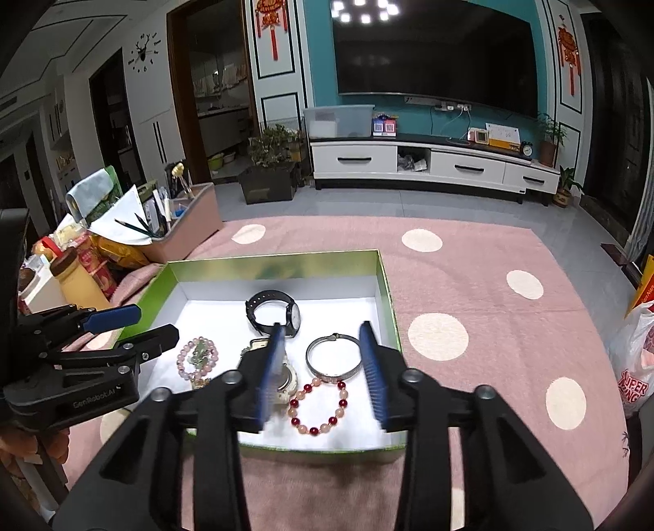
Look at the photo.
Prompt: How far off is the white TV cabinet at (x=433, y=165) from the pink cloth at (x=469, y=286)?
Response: 152.0 cm

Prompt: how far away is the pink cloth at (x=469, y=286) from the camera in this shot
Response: 30.9 cm

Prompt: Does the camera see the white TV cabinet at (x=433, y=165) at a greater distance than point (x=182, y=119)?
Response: no

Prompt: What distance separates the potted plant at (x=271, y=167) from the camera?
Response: 170.3 cm

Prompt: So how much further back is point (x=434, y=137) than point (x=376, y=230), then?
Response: 116.4 cm

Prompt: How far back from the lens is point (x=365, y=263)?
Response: 28.0 cm

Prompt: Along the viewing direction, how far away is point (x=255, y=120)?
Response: 183.2 cm

